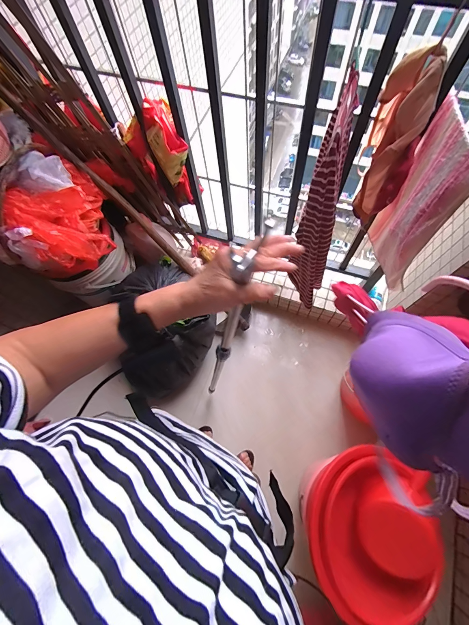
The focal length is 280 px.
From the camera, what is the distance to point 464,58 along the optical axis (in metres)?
0.479

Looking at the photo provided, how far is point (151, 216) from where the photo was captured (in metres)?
1.306

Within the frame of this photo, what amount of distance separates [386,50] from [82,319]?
70.3cm

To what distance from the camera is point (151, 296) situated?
324mm

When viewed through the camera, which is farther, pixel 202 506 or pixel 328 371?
pixel 328 371

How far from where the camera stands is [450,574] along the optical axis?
103.9 cm

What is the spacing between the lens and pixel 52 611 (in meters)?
0.129

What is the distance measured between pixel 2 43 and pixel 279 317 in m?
1.323

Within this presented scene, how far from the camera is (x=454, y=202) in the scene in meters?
0.569

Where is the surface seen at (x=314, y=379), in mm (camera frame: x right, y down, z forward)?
(357, 299, 1275)

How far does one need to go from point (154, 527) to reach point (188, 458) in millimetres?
90

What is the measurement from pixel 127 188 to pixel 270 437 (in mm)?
1159

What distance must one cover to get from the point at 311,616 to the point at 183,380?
870 mm

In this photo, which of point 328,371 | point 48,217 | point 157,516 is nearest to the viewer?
point 157,516

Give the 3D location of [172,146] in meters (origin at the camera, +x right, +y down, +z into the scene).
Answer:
(-0.186, -0.502, 0.834)

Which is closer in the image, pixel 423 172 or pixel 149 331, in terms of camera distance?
pixel 149 331

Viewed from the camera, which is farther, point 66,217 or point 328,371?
point 328,371

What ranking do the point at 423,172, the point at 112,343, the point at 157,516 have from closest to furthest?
the point at 157,516 < the point at 112,343 < the point at 423,172

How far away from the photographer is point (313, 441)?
1161mm

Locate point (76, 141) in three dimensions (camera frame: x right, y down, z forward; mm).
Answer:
(-510, -552, 895)

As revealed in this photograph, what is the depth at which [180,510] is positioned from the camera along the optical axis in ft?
0.699

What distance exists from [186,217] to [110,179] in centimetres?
43.9

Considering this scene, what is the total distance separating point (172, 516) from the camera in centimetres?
20.6
